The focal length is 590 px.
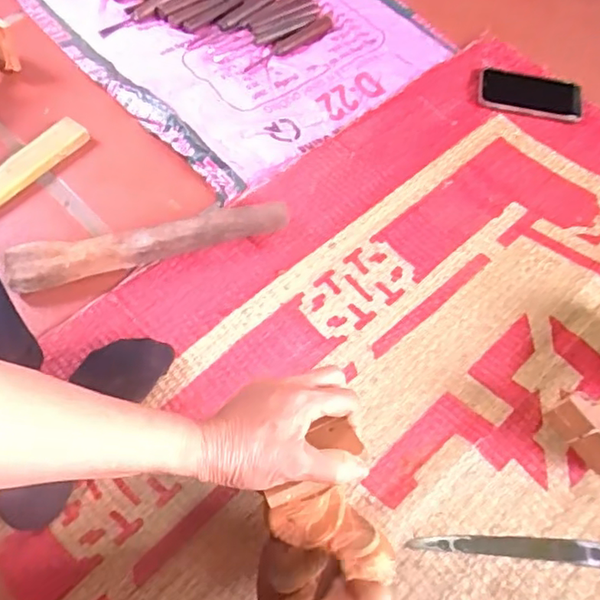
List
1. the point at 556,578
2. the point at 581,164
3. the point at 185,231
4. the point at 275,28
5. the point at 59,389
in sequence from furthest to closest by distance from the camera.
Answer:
1. the point at 275,28
2. the point at 581,164
3. the point at 185,231
4. the point at 556,578
5. the point at 59,389

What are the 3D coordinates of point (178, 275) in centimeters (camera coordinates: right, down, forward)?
(-14.5, -2.9, 69.8)

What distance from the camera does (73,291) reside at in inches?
26.73

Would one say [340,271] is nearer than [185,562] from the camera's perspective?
No

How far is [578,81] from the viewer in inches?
33.16

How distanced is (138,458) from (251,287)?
0.344 m

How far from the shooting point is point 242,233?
2.281 feet

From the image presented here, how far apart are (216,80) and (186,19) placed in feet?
0.456

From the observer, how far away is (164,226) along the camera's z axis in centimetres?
68.0

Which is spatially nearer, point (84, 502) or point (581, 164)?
point (84, 502)

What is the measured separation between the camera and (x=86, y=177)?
802 mm

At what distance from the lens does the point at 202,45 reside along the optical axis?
0.881 meters

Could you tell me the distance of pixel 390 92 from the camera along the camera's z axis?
0.835 metres

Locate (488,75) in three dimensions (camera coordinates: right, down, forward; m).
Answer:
(0.270, -0.322, 0.839)

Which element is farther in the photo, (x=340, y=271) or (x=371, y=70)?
(x=371, y=70)

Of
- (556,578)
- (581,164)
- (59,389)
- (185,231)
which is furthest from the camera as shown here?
(581,164)

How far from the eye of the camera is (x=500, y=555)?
550 millimetres

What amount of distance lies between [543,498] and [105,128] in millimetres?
707

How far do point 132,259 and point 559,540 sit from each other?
1.764ft

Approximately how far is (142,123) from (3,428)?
570 millimetres

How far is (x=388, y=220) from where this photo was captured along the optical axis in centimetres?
72.4

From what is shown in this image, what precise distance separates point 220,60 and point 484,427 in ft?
2.068

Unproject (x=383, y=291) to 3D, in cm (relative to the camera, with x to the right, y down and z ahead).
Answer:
(9.8, -0.9, 68.3)
